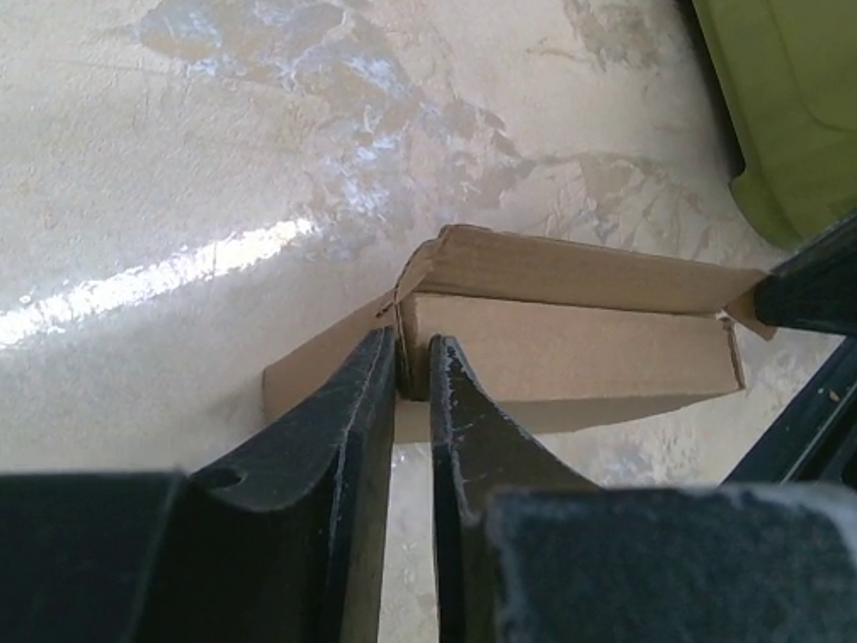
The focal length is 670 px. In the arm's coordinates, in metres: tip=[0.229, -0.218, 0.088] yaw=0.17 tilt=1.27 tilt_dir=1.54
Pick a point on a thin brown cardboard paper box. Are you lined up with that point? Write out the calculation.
Thin brown cardboard paper box: at (580, 335)
Where the gripper would land if it went straight down: (413, 349)
Error right in the picture ≈ 0.051 m
Error up in the picture ≈ 0.009 m
Picture right, in the arm's axes = (cos(yaw), sin(yaw)) = (cos(0.17), sin(0.17)) = (0.986, 0.169)
Picture up, in the arm's axes = (-sin(yaw), cos(yaw)) = (-0.169, 0.986)
Move = error right × picture right + error up × picture up = 0.051 × (0.986, 0.169) + 0.009 × (-0.169, 0.986) = (0.049, 0.017) m
Target = tip + move = (0.229, -0.218) + (0.049, 0.017) = (0.278, -0.201) m
Distance to move = √(0.049² + 0.017²) = 0.052 m
Lined up (within 0.02 m)? 0.052 ≥ 0.02, so no
